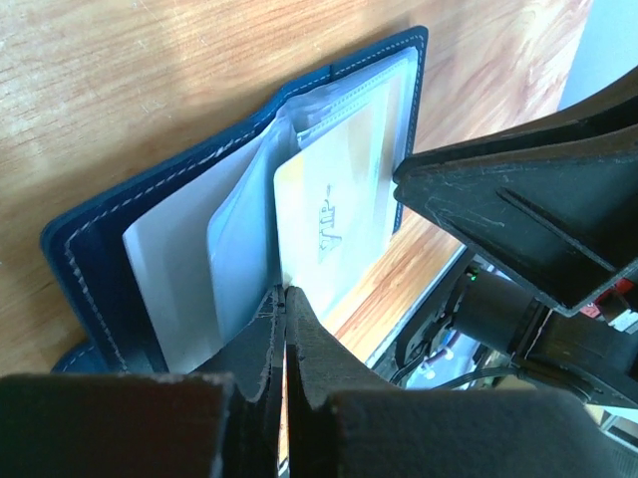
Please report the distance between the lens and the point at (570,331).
32.9 cm
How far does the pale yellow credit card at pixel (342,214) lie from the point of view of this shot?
16.5 cm
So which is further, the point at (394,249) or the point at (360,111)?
the point at (394,249)
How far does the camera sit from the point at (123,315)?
10.8 cm
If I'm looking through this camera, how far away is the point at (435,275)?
36.4 cm
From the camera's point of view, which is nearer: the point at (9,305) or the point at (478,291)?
the point at (9,305)
